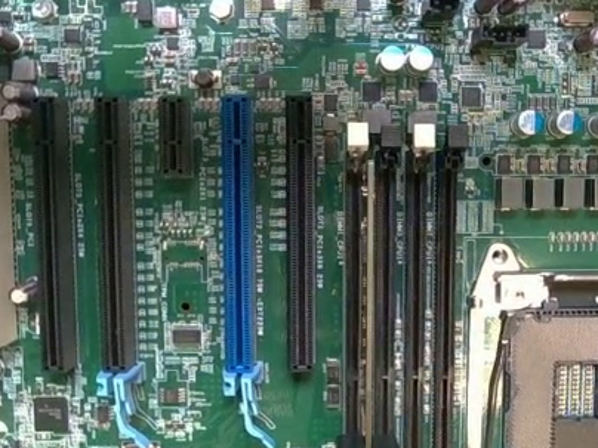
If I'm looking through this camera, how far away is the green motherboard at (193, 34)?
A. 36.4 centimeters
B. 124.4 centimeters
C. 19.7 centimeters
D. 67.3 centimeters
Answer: C. 19.7 centimeters
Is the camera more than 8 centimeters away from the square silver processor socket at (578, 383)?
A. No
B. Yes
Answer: B. Yes
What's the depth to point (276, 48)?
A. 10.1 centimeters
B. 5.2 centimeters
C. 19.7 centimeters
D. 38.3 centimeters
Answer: C. 19.7 centimeters
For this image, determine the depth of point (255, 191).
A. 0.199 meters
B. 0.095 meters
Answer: A. 0.199 meters
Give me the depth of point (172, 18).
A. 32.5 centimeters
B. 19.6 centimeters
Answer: B. 19.6 centimeters
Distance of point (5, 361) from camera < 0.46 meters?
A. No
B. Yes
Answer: B. Yes
